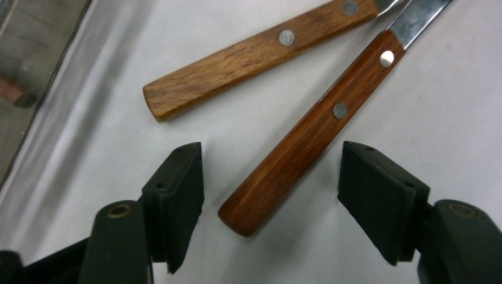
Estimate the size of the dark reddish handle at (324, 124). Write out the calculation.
Actual span ≈ 9.6 cm
Edges: (231, 226), (399, 44)
Span in the image = √((399 - 231)² + (226 - 44)²) = 248 px
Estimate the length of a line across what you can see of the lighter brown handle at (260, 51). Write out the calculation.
Actual span ≈ 1.4 cm
Edges: (253, 36), (269, 68)
Span in the image = √((269 - 253)² + (68 - 36)²) = 36 px
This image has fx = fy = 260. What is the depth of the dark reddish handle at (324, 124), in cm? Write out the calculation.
Distance = focal length × actual span / span in the image = 260 × 9.6 / 248 = 10.1 cm
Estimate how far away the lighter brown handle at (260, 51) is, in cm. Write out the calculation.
Distance = focal length × actual span / span in the image = 260 × 1.4 / 36 = 10.1 cm
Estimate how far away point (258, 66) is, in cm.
10.1
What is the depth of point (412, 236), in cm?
6.6
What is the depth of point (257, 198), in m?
0.10
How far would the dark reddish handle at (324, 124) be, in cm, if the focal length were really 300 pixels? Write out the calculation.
Distance = focal length × actual span / span in the image = 300 × 9.6 / 248 = 11.6 cm
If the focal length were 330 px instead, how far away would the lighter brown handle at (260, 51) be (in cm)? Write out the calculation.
Distance = focal length × actual span / span in the image = 330 × 1.4 / 36 = 12.8 cm
